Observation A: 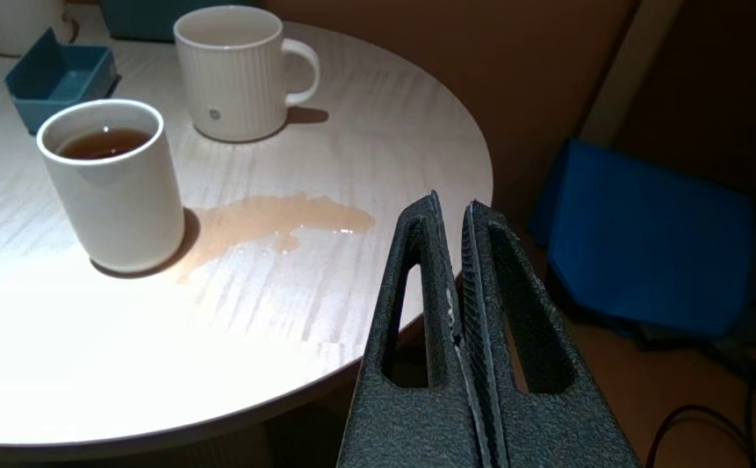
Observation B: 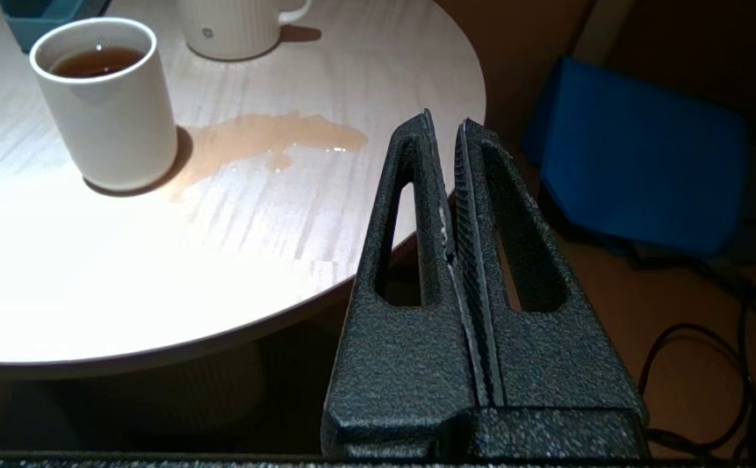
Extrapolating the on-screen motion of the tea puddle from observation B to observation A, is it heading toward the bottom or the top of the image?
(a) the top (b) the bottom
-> b
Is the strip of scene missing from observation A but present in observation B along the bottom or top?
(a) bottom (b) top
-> a
